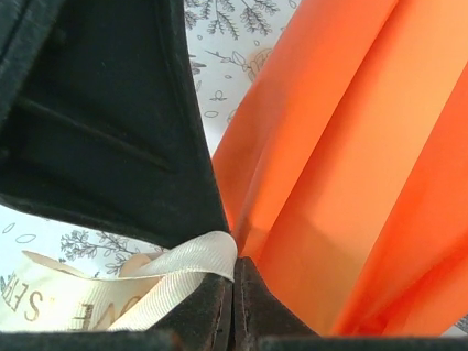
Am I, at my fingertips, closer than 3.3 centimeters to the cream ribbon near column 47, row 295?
No
